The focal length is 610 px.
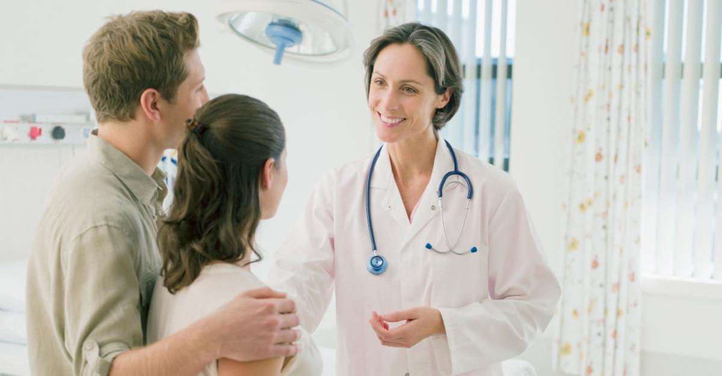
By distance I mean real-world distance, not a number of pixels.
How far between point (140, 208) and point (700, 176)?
9.90 feet

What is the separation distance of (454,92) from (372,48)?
23 cm

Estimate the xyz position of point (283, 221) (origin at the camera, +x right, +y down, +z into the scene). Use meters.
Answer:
(-0.49, 0.21, 3.87)

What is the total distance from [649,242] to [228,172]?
2.97 meters

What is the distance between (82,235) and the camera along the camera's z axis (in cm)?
91

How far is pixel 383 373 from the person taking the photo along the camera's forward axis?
142cm

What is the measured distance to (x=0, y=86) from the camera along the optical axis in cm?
225

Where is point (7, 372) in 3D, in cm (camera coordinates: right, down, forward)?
(-122, 64, 212)

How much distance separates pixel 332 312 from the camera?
153 inches

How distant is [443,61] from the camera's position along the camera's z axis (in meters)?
1.45

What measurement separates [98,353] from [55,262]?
0.16 meters

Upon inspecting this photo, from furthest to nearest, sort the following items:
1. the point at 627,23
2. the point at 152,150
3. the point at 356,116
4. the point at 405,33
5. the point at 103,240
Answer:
the point at 356,116 > the point at 627,23 > the point at 405,33 > the point at 152,150 > the point at 103,240

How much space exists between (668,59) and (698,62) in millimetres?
141

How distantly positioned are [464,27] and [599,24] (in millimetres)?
807

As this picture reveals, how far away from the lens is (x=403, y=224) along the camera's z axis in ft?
4.78

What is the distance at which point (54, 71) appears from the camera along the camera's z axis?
240cm

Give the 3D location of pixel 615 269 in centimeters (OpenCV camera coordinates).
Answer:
(133, 42, 320)

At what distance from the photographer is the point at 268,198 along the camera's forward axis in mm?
1041

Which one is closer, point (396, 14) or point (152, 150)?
point (152, 150)

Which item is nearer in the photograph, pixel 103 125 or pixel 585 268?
pixel 103 125

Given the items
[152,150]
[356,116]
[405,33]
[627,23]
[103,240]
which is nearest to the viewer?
[103,240]

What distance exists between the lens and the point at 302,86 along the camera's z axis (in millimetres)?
3857

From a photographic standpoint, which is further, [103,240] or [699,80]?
[699,80]
